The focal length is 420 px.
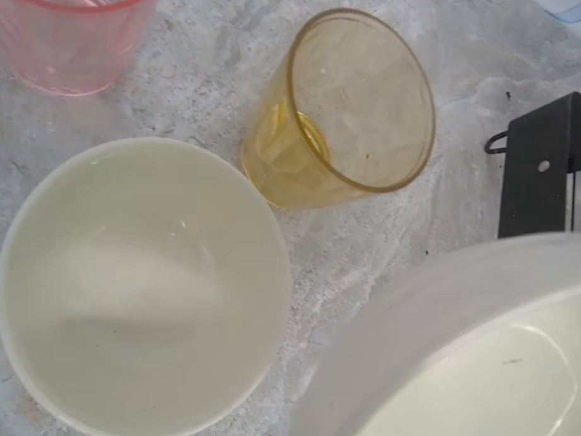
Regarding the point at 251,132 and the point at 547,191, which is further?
the point at 547,191

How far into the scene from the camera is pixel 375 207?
0.995 feet

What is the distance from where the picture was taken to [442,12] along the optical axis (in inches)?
14.75

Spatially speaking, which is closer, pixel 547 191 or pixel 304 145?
pixel 304 145

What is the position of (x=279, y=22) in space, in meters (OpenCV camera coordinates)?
(-0.008, -0.125, 0.294)

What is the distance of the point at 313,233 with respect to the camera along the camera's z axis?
0.904 ft

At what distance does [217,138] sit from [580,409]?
21.0 centimetres

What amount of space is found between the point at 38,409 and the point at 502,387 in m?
0.197

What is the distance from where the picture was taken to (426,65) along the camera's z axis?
35.3cm

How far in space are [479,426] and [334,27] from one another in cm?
16.4

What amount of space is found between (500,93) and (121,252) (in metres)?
0.353

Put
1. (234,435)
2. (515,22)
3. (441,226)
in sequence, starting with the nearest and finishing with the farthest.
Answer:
(234,435), (441,226), (515,22)

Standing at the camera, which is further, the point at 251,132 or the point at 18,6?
the point at 251,132

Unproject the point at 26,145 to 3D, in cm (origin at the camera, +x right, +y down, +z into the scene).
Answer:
(-13.2, -3.4, 21.0)

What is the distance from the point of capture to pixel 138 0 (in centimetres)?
15.5

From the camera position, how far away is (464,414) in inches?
4.91

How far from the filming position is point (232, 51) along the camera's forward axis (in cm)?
27.3

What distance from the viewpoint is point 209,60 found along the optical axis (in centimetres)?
26.4

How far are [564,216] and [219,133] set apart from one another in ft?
0.756

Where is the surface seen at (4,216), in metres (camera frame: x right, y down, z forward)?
(-0.136, -0.001, 0.201)

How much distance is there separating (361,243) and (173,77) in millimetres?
156

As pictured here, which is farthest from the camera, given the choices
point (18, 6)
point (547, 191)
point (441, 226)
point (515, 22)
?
point (515, 22)

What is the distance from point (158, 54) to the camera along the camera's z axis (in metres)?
0.250
